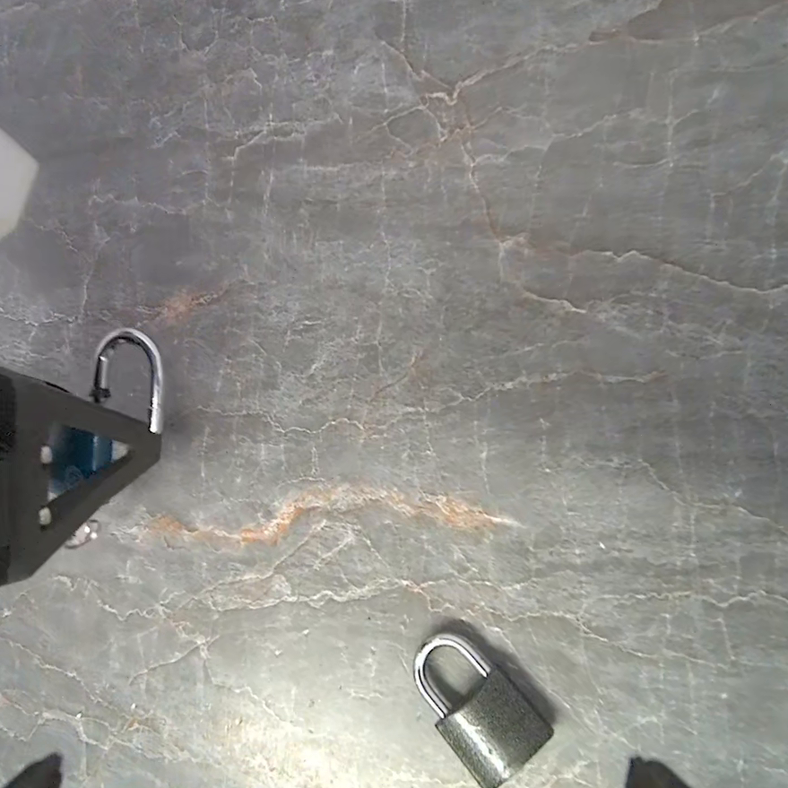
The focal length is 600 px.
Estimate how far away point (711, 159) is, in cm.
21.5
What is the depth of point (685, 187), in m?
0.217
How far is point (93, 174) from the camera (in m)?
0.327
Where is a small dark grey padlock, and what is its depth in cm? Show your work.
Pixel: (497, 731)
Endpoints: (441, 733), (506, 677)
Size in the image = sqrt((506 - 441)^2 + (733 - 677)^2) = 86 px
Real size ≈ 3.1 cm
Distance from the camera = focal length * real size / size in the image = 600 * 3.1 / 86 = 21.6 cm
